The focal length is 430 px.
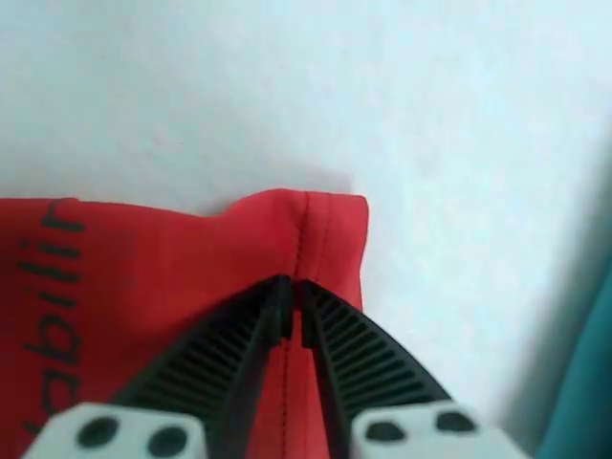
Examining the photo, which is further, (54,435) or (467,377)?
(467,377)

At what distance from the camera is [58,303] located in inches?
4.51

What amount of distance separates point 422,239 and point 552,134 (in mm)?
47

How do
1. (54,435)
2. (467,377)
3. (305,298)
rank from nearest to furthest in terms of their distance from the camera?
(54,435) → (305,298) → (467,377)

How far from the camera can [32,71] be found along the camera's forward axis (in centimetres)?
12.2

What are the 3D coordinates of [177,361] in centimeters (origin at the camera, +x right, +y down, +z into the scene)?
(-3.0, 2.8, 9.3)

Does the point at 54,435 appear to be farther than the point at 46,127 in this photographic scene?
No

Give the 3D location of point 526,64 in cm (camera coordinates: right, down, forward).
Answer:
(5.8, -4.5, 11.8)

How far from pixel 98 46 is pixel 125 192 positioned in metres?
0.04

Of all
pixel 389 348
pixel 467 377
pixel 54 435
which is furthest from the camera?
pixel 467 377

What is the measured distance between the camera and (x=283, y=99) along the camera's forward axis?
0.12 meters

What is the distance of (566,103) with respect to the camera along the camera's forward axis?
121 millimetres

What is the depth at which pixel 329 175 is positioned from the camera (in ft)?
0.42

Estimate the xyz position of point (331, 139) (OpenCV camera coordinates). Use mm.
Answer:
(5, -26, 125)

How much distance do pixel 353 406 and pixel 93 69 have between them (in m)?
0.11

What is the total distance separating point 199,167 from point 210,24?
0.04 metres

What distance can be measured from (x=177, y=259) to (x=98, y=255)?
0.02 metres

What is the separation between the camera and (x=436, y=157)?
4.93 inches

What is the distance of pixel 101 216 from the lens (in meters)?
0.11

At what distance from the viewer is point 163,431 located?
2.83 inches

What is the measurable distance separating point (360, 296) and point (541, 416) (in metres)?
0.07

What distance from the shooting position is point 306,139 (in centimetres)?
12.5

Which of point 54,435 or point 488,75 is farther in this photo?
point 488,75
